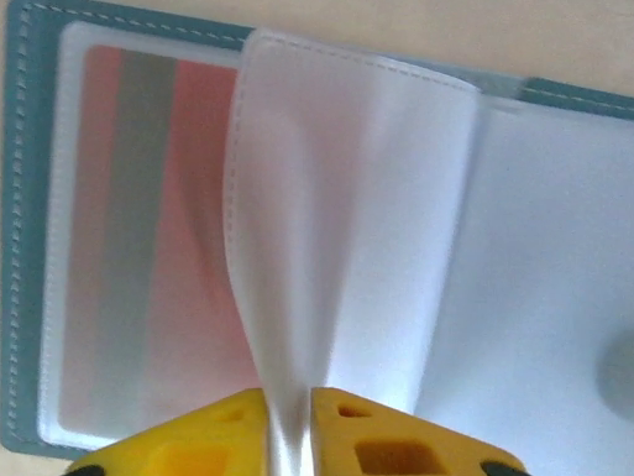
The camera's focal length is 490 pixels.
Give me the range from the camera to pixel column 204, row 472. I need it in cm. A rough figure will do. about 7 centimetres
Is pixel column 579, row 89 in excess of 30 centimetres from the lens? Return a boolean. false
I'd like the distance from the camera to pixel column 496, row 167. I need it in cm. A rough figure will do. about 10 centimetres
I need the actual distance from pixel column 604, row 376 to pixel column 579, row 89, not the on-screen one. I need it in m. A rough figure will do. about 0.06 metres
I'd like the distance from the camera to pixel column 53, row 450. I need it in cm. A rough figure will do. about 12 centimetres
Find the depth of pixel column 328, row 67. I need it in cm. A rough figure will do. about 9 centimetres
